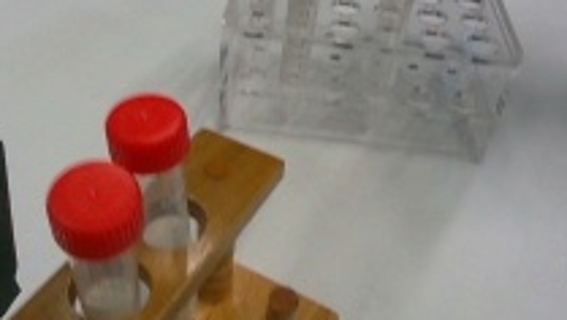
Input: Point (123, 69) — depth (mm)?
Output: Around 389 millimeters
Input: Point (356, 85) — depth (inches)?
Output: Around 12.8 inches
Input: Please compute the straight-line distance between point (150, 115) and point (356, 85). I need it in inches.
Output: Around 7.7 inches
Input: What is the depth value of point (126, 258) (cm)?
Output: Around 13.3 centimeters
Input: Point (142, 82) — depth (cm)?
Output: Around 38.1 centimeters
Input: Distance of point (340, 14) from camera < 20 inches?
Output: Yep
